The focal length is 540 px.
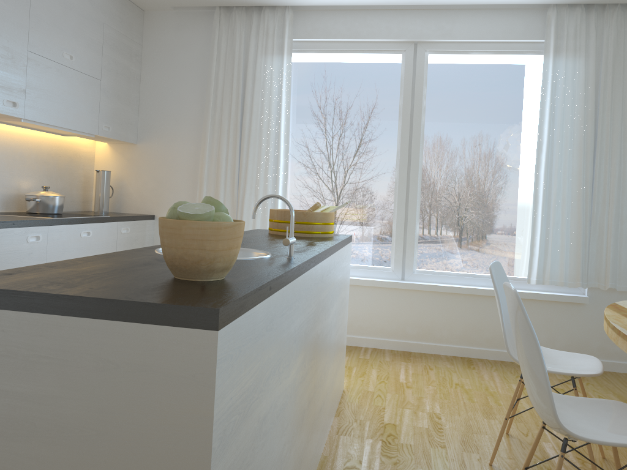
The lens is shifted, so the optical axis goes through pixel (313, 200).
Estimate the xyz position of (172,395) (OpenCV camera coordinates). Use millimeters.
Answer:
(-253, 352, 977)

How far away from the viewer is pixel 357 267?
4429 mm

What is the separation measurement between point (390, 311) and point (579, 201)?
1.63m

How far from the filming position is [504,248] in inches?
167

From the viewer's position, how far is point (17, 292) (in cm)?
103

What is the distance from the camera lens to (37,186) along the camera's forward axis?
403 centimetres

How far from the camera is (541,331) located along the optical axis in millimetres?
4108

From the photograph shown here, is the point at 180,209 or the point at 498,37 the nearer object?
the point at 180,209

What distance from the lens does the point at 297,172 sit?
453 cm

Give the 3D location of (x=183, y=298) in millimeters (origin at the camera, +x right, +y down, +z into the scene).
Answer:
(-250, 188, 1042)

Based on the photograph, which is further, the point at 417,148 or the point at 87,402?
the point at 417,148

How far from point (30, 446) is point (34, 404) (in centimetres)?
8

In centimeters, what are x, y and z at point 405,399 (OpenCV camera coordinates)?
(55, 118, 322)

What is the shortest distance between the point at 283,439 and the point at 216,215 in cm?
75

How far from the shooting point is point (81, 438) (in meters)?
1.01

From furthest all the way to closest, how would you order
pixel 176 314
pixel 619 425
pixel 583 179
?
pixel 583 179, pixel 619 425, pixel 176 314

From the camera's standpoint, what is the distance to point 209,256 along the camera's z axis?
123cm

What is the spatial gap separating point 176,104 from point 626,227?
3665mm

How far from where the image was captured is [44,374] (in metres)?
1.02

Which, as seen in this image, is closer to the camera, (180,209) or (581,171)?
(180,209)

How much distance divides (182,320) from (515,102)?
3.87 meters

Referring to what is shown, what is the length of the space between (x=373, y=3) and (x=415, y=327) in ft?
8.38

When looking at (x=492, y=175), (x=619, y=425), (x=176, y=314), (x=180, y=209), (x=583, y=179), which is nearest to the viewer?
(x=176, y=314)
